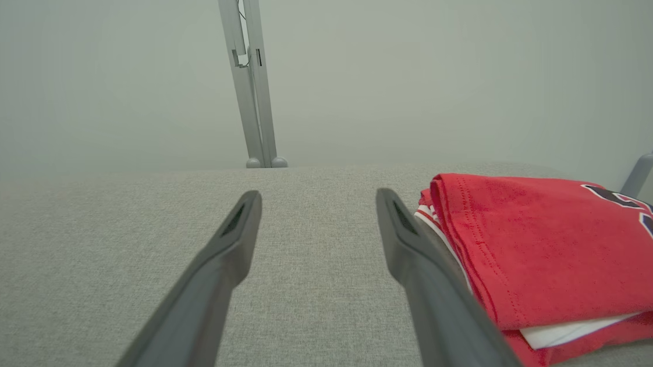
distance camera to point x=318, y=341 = 20.5 centimeters
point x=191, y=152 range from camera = 73.3 centimeters
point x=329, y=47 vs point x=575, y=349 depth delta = 41.8 centimeters
